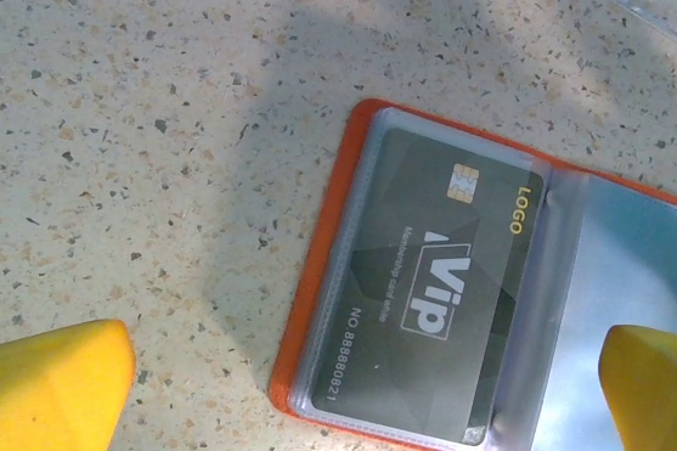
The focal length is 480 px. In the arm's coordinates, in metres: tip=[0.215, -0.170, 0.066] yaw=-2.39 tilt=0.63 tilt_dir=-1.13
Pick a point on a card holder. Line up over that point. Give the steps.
Card holder: pixel (321, 287)
Where the gripper would land: (330, 311)
Gap right in the picture ≈ -0.002 m
Gap up in the picture ≈ 0.006 m
Picture right, in the arm's axes = (cos(yaw), sin(yaw)) = (cos(-2.39), sin(-2.39)) = (-0.731, -0.683)
Picture up, in the arm's axes = (-sin(yaw), cos(yaw)) = (0.683, -0.731)
Move = gap right × picture right + gap up × picture up = -0.002 × (-0.731, -0.683) + 0.006 × (0.683, -0.731) = (0.006, -0.003) m
Target = tip + move = (0.215, -0.170) + (0.006, -0.003) = (0.221, -0.173) m
Distance to move = √(0.006² + (-0.003)²) = 0.007 m
Lined up already (within 0.02 m)? 0.007 < 0.02, so yes
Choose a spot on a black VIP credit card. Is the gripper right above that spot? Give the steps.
Black VIP credit card: pixel (439, 291)
Where the gripper would land: (330, 311)
Gap right in the picture ≈ 0.032 m
Gap up in the picture ≈ 0.005 m
Picture right, in the arm's axes = (cos(yaw), sin(yaw)) = (cos(-2.39), sin(-2.39)) = (-0.731, -0.683)
Picture up, in the arm's axes = (-sin(yaw), cos(yaw)) = (0.683, -0.731)
Move = gap right × picture right + gap up × picture up = 0.032 × (-0.731, -0.683) + 0.005 × (0.683, -0.731) = (-0.020, -0.026) m
Target = tip + move = (0.215, -0.170) + (-0.020, -0.026) = (0.195, -0.196) m
Distance to move = √((-0.020)² + (-0.026)²) = 0.033 m
Lined up (within 0.02 m)? 0.033 ≥ 0.02, so no
